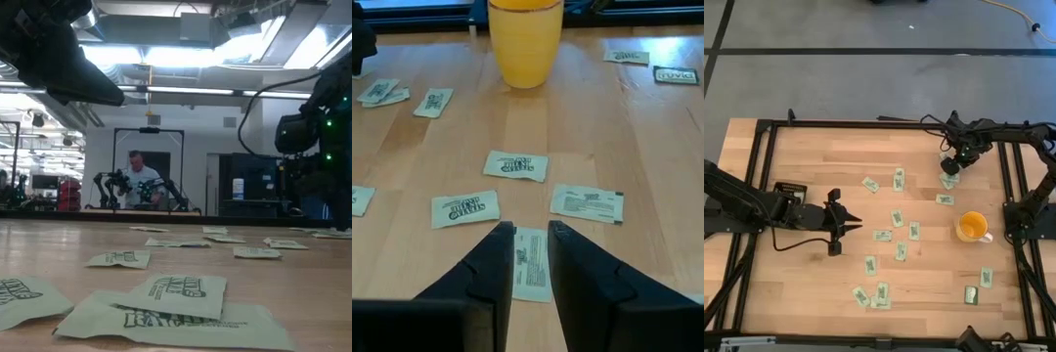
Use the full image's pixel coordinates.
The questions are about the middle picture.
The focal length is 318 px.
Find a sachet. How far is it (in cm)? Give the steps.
Position in the image: (532, 266)
Opposite edges: (532, 229), (532, 301)
Size in the image = 301 - 229 = 72 px
Actual size ≈ 6.1 cm
Depth = focal length × actual size / size in the image = 318 × 6.1 / 72 = 26.9 cm
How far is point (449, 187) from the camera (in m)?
0.316
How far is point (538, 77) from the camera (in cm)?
41.2
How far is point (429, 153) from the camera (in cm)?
35.1
